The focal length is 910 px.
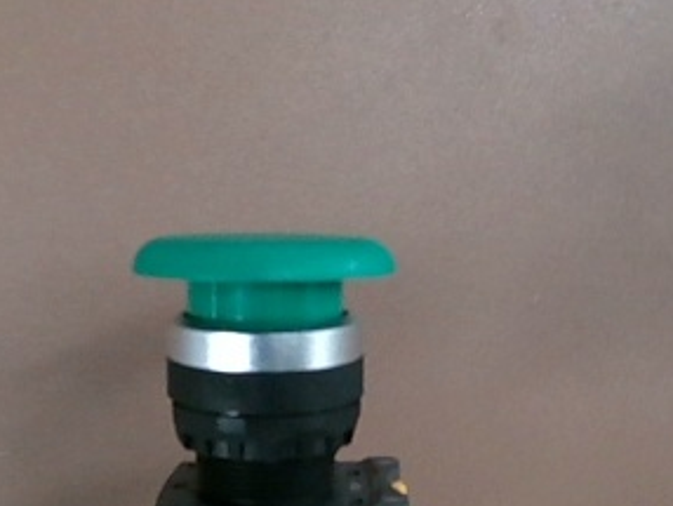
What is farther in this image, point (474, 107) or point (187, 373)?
point (474, 107)

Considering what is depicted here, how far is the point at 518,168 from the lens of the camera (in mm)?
286

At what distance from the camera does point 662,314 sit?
11.41 inches

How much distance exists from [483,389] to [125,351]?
4.52 inches

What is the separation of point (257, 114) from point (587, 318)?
122 millimetres

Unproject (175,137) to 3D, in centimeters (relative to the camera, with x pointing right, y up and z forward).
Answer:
(-5.0, 3.5, 28.4)

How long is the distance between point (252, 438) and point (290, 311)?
0.019m

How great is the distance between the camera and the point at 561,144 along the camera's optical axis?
0.285 meters

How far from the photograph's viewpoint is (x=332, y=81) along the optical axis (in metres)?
0.283

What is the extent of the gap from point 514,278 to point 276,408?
0.175 meters

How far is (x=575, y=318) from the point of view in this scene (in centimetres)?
29.0

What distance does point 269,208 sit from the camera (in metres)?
0.286

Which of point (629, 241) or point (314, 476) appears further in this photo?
point (629, 241)

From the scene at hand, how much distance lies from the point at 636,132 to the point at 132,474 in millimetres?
193

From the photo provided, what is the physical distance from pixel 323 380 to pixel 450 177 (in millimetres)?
167

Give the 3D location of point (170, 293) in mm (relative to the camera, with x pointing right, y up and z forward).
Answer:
(-52, -13, 287)

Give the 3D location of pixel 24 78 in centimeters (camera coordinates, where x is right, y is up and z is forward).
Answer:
(-9.6, 5.3, 28.1)

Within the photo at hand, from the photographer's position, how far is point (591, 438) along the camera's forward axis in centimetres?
29.3

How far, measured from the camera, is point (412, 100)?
28.4cm

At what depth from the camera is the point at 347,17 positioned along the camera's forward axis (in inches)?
11.08

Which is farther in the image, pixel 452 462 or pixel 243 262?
pixel 452 462
